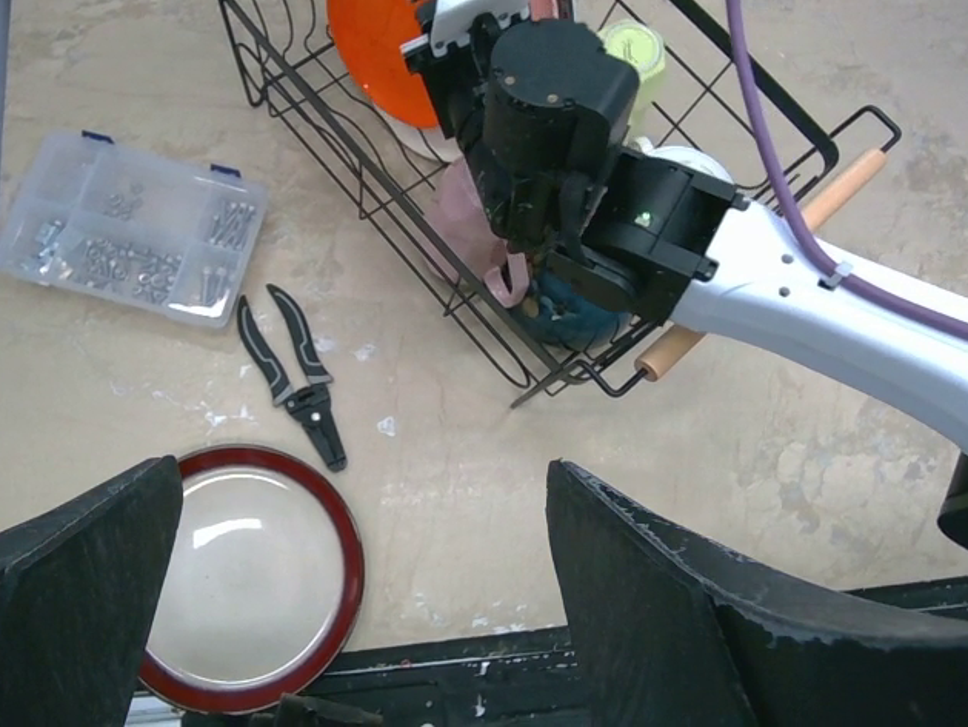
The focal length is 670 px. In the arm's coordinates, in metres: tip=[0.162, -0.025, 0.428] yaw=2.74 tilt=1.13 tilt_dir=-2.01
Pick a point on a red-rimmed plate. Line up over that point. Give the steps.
Red-rimmed plate: pixel (262, 595)
Spot straight below the gripper: (343, 533)
Gap right in the image ≈ -0.063 m
Gap up in the image ≈ -0.049 m
Image right, in the arm's axes = (cos(yaw), sin(yaw)) = (cos(2.74), sin(2.74)) = (-0.920, 0.391)
Image up, in the arm's axes = (-sin(yaw), cos(yaw)) = (-0.391, -0.920)
Move = gap right × image right + gap up × image up = -0.063 × (-0.920, 0.391) + (-0.049) × (-0.391, -0.920) = (0.077, 0.020) m
Goal = tip + move = (0.162, -0.025) + (0.077, 0.020) = (0.239, -0.005) m
Distance to move = √(0.077² + 0.020²) = 0.080 m
Lined up already (within 0.02 m)? 0.080 ≥ 0.02, so no
